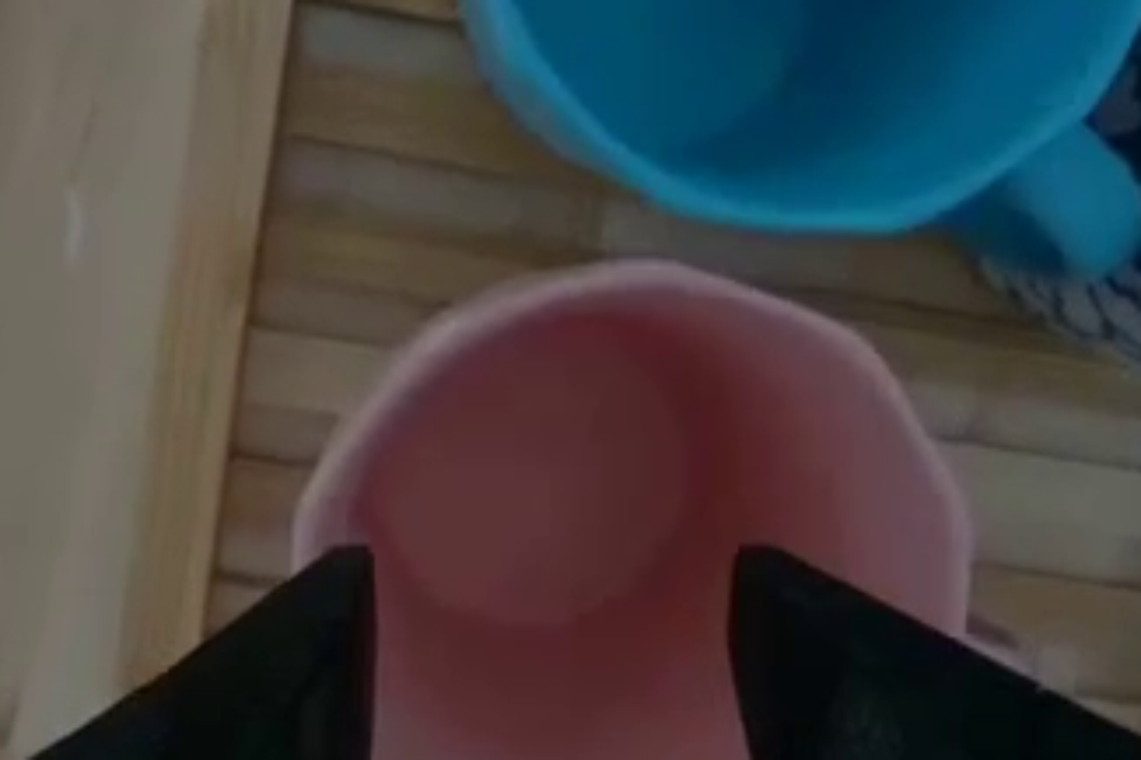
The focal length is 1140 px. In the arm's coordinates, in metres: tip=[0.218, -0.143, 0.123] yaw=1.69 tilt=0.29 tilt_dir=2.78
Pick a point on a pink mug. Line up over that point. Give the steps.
Pink mug: pixel (617, 527)
Spot straight below the gripper: (444, 455)
Offset right in the picture ≈ 0.034 m
Offset up in the picture ≈ -0.015 m
Picture right, in the arm's axes = (cos(yaw), sin(yaw)) = (cos(1.69), sin(1.69)) = (-0.119, 0.993)
Picture up, in the arm's axes = (-sin(yaw), cos(yaw)) = (-0.993, -0.119)
Move = offset right × picture right + offset up × picture up = 0.034 × (-0.119, 0.993) + (-0.015) × (-0.993, -0.119) = (0.011, 0.036) m
Goal = tip + move = (0.218, -0.143) + (0.011, 0.036) = (0.229, -0.107) m
Length of the move = √(0.011² + 0.036²) = 0.038 m
Lined up before the move (within 0.02 m)? 0.038 ≥ 0.02, so no
